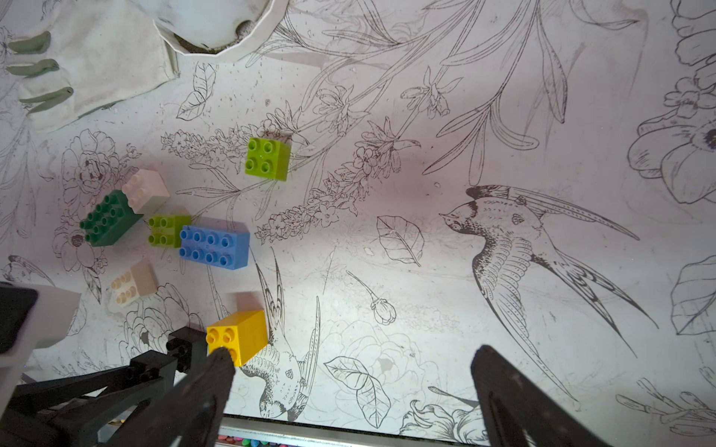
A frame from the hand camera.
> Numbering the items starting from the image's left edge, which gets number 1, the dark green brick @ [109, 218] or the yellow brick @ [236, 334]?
the dark green brick
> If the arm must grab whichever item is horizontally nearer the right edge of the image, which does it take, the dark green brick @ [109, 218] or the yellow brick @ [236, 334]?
the yellow brick
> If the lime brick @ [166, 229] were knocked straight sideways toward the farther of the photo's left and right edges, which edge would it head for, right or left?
right
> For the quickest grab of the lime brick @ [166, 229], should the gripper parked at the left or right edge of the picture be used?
left
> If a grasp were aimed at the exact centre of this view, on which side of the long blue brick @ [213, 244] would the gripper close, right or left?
right
